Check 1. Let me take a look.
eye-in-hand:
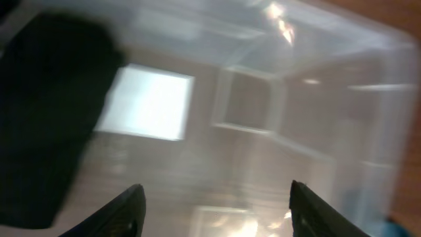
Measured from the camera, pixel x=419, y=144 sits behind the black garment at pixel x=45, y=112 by 5.5 inches.
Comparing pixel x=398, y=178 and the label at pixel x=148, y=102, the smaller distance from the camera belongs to the label at pixel x=148, y=102.
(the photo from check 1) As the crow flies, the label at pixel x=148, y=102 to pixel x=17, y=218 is 7.0 inches.
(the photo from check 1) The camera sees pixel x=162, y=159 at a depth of 9.9 inches.
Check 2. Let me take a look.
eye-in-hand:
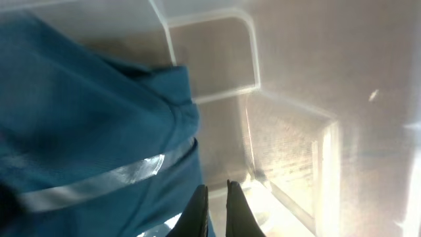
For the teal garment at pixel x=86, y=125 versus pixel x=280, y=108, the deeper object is pixel x=280, y=108.
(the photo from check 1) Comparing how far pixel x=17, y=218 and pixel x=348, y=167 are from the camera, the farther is pixel x=348, y=167.
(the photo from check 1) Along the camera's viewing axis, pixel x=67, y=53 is 8.7 inches out.
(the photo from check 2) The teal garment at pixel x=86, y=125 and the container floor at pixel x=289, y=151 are 7.8 inches apart.
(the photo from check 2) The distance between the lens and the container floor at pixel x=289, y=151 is 9.2 inches.
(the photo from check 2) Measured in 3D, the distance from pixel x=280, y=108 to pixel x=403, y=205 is 9.9 inches.
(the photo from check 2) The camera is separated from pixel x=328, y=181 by 10.1 inches.
